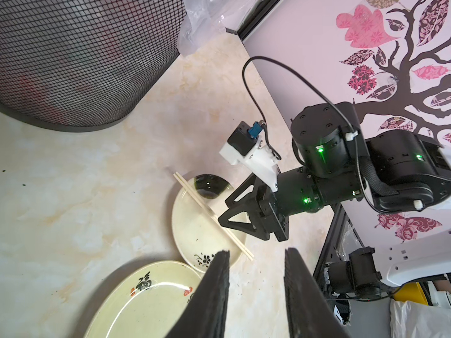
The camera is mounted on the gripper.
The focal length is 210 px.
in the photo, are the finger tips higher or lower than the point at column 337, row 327 The finger tips are higher in the photo.
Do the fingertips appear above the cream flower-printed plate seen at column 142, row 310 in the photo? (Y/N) Y.
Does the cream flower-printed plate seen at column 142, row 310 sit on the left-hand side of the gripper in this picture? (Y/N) Y
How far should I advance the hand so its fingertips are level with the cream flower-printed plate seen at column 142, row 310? 75 mm in the pointing direction.
